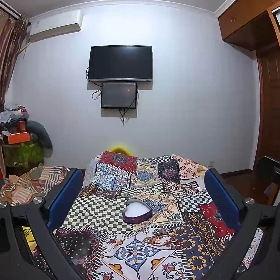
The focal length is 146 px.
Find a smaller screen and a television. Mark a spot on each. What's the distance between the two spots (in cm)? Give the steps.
Smaller screen: at (119, 95), depth ≈ 153.2 cm
Television: at (120, 63), depth ≈ 149.2 cm
Difference across the image ≈ 37.4 cm
Depth difference = 153.2 − 149.2 = 4.0 cm
Distance = √(difference across the image² + depth difference²) = √(37.4² + 4.0²) = 37.6 cm
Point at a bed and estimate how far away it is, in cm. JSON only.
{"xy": [119, 235], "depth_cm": 32.5}
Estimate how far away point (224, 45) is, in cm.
162.3
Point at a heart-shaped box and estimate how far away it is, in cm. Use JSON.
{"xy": [137, 212], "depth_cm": 43.5}
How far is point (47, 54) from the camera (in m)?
1.46
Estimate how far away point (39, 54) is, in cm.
144.1
